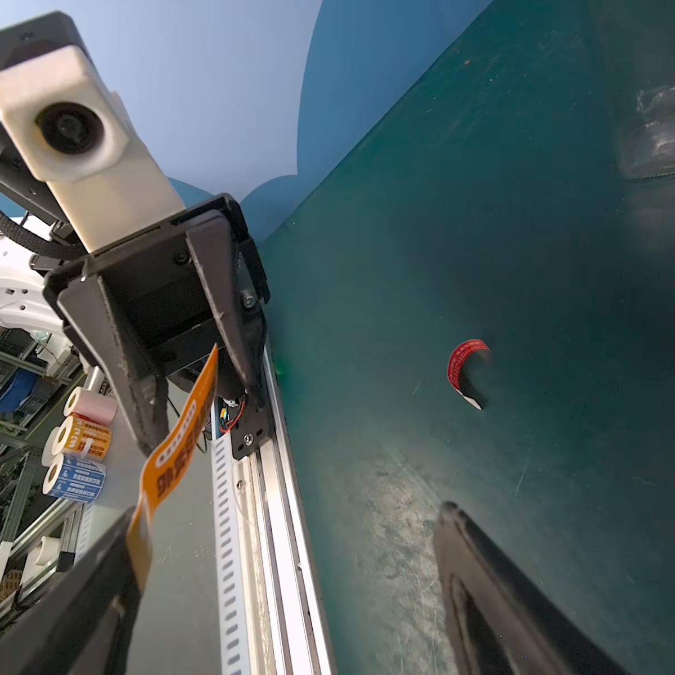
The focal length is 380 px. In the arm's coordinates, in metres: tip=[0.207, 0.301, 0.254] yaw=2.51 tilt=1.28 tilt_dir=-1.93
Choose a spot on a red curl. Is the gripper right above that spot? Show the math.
Red curl: pixel (455, 361)
Where the gripper would land: (546, 615)
Error right in the image ≈ -0.002 m
Error up in the image ≈ 0.172 m
Image right, in the arm's axes = (cos(yaw), sin(yaw)) = (cos(2.51), sin(2.51)) = (-0.807, 0.590)
Image up, in the arm's axes = (-sin(yaw), cos(yaw)) = (-0.590, -0.807)
Move = error right · image right + error up · image up = -0.002 · (-0.807, 0.590) + 0.172 · (-0.590, -0.807) = (-0.100, -0.140) m
Goal = tip + move = (0.207, 0.301) + (-0.100, -0.140) = (0.107, 0.161) m
Distance to move = √((-0.100)² + (-0.140)²) = 0.172 m
Lined up (within 0.02 m)? 0.172 ≥ 0.02, so no
